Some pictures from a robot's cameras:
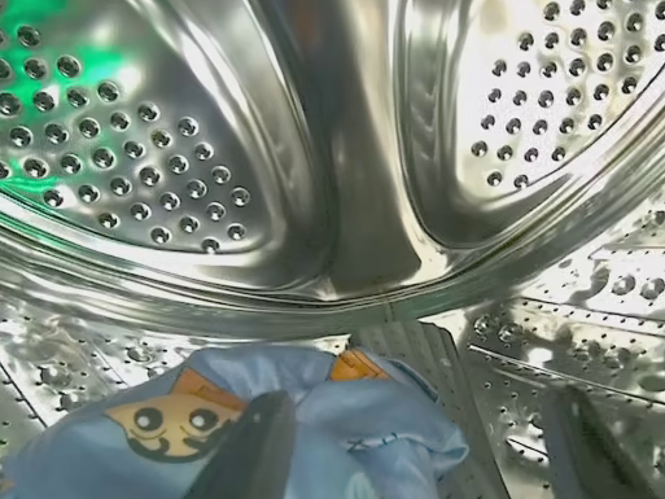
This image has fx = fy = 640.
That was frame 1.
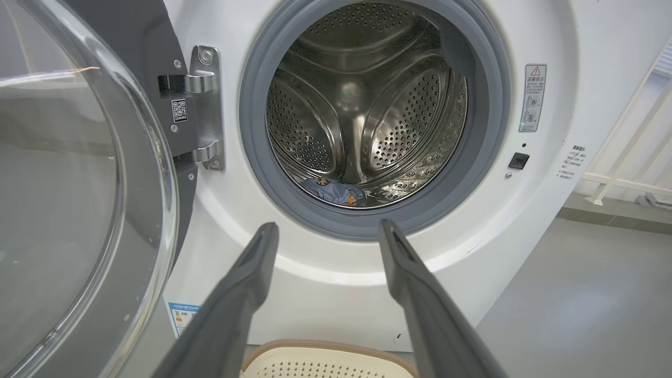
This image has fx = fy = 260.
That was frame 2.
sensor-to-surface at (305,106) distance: 62.8 centimeters.
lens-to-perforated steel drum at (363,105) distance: 62.2 centimeters.
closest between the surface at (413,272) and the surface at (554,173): The surface at (413,272).
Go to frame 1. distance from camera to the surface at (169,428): 20.1 centimeters.
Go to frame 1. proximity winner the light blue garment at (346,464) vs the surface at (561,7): The light blue garment at (346,464).
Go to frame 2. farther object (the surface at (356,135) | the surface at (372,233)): The surface at (356,135).
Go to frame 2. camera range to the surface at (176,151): 24.5 centimeters.
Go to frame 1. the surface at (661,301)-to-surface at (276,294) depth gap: 9.8 centimeters.
